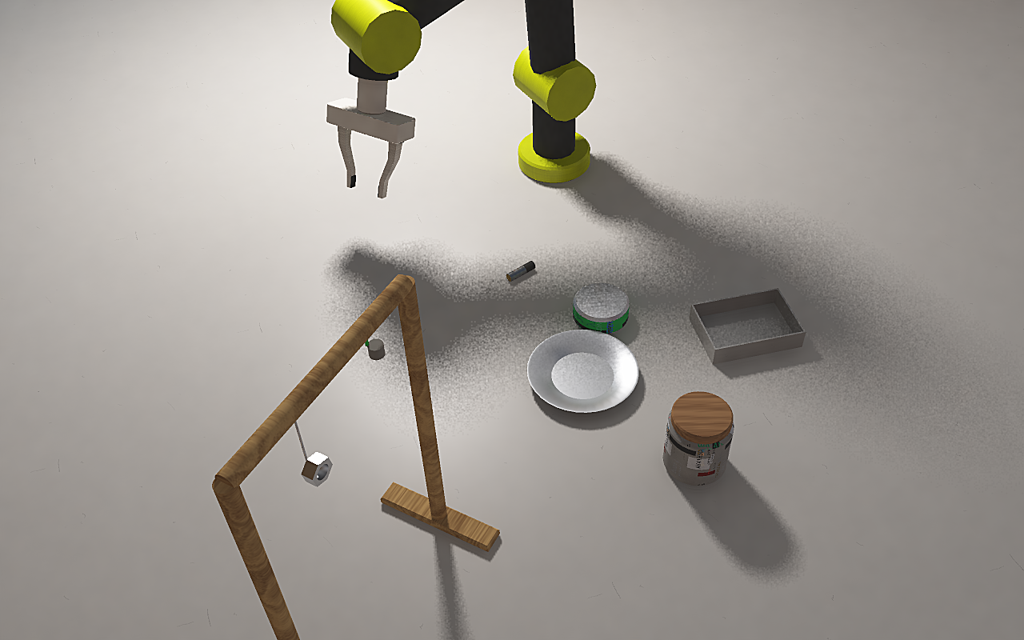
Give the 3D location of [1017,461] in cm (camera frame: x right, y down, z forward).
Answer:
(66.6, 18.6, 127.3)

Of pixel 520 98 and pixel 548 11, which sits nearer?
pixel 548 11

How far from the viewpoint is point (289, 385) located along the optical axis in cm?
140.7

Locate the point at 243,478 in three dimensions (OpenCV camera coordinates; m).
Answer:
(-0.219, 0.129, 0.786)

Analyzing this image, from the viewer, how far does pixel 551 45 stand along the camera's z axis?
156.0cm

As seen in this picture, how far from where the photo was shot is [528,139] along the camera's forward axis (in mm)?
1768

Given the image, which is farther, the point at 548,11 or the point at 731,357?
the point at 548,11

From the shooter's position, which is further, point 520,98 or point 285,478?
point 520,98

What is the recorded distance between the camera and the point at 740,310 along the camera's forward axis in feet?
4.868

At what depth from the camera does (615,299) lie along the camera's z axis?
146.3 cm

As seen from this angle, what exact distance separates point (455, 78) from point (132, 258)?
75.4 cm

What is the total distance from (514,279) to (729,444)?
48.0 centimetres

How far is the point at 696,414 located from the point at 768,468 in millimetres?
146

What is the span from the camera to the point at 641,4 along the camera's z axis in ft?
7.192

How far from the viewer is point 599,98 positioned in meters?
1.921

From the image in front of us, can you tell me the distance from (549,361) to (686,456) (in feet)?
0.918

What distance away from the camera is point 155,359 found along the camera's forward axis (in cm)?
145.2
